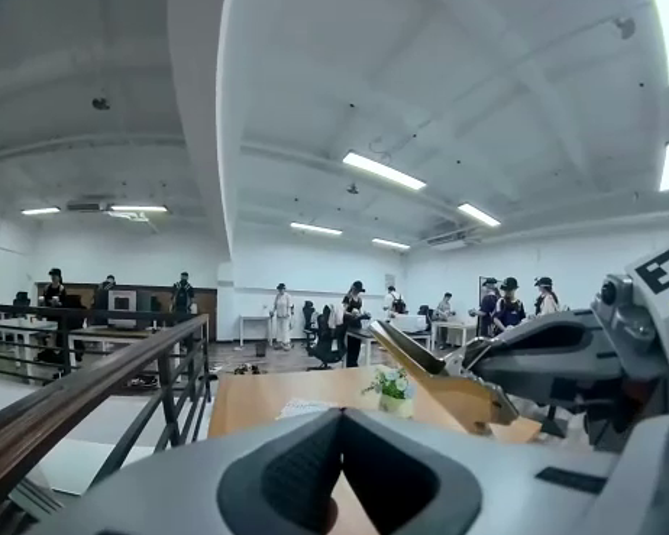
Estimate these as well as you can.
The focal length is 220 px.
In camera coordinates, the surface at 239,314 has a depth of 5.0m.
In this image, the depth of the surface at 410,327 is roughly 3.1m.
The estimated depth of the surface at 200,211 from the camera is 4.6m.
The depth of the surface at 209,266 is 4.9m.
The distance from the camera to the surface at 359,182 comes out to 3.7m.
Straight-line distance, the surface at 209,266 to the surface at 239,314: 1.4m.
